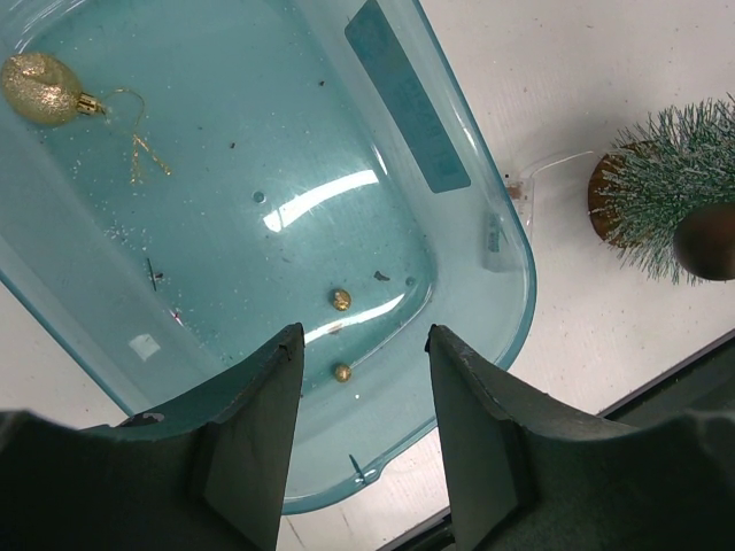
- more distant of the gold ball at (40, 87) / the teal tray at (288, 150): teal tray
- measured depth of the surface at (458, 171) (m): 0.286
- true distance the surface at (183, 211) to the gold ball at (40, 87) (m): 0.099
- depth reading for the surface at (443, 302) (m): 0.378
- farther of the surface at (183, 211) and the surface at (564, 350): surface at (564, 350)
- viewer distance to the surface at (434, 308) (m): 0.377
- the surface at (144, 180) camera range (m): 0.291
